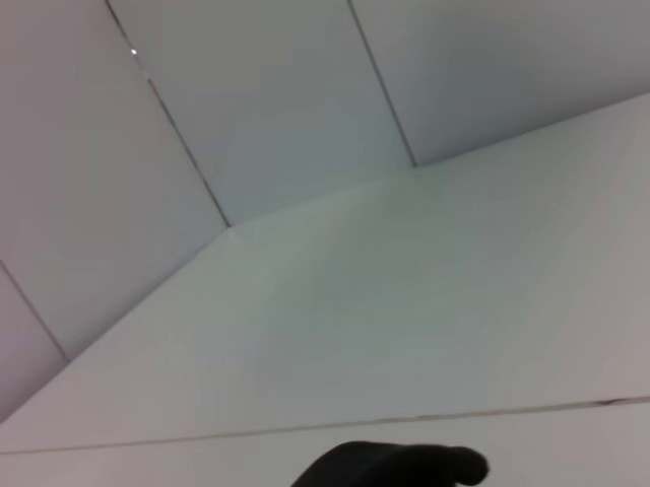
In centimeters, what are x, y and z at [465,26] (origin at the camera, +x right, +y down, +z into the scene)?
(17.5, -28.5, 80.8)

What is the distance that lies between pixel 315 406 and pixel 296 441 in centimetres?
3.8

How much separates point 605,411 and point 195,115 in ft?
2.87

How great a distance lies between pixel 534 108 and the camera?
83.1 cm

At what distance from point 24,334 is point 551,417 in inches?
28.69

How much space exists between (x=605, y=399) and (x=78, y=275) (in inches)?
30.54

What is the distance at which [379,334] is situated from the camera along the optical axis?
1.748 feet

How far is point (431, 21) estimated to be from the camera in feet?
2.69

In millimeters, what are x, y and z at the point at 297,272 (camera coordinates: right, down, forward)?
(-43, 34, 780)

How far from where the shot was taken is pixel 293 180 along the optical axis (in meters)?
1.05

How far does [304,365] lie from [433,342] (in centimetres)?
12.5

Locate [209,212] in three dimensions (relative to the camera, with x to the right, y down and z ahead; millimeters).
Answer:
(-224, -61, 1135)

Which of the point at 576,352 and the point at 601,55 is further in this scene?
the point at 601,55

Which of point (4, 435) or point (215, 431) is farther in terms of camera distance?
point (4, 435)

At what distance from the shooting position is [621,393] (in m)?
0.35

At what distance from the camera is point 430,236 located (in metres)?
0.68

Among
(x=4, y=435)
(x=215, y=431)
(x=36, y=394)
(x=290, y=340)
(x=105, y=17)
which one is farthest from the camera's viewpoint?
(x=105, y=17)

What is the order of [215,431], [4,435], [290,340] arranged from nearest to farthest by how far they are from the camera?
1. [215,431]
2. [290,340]
3. [4,435]

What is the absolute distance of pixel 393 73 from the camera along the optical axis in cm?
87.6

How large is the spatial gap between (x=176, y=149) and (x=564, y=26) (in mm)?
655

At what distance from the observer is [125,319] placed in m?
0.95

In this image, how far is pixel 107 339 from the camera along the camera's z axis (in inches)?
35.19

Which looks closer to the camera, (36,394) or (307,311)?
(307,311)
